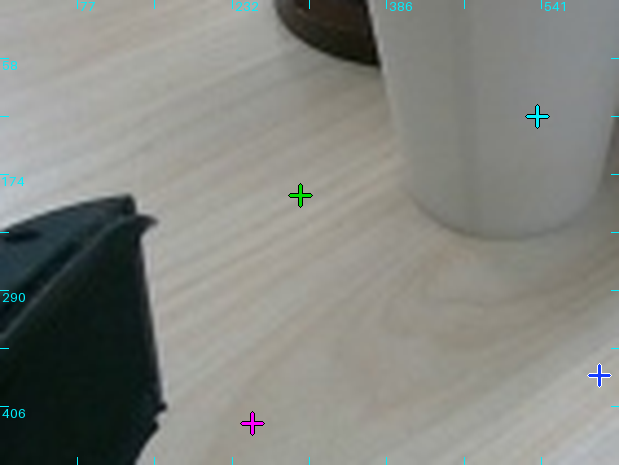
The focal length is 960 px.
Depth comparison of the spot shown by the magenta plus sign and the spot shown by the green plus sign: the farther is the spot shown by the green plus sign.
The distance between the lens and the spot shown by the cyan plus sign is 21.6 cm.
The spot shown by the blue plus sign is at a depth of 20.2 cm.
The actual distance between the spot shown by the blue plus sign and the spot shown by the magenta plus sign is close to 7.3 cm.
